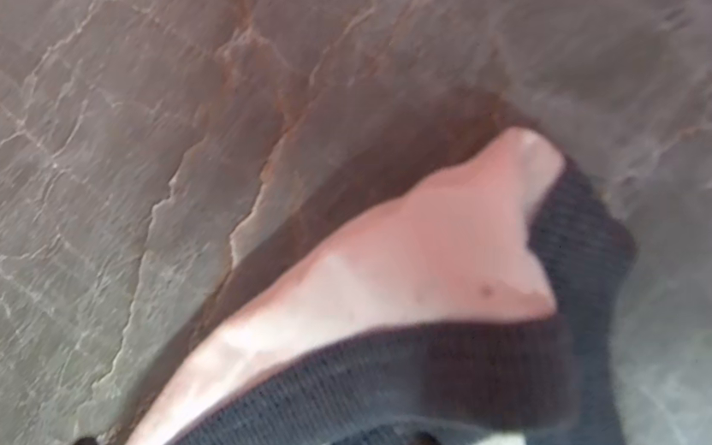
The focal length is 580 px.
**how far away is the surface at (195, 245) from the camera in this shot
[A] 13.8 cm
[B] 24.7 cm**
A

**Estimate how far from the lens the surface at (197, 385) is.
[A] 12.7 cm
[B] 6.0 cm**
A

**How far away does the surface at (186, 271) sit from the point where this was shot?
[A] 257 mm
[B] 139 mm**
B

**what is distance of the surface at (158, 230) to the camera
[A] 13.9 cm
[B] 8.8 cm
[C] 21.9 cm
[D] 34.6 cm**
A

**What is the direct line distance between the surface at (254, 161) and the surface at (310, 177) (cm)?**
1.4 cm.

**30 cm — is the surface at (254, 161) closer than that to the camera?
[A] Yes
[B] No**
A

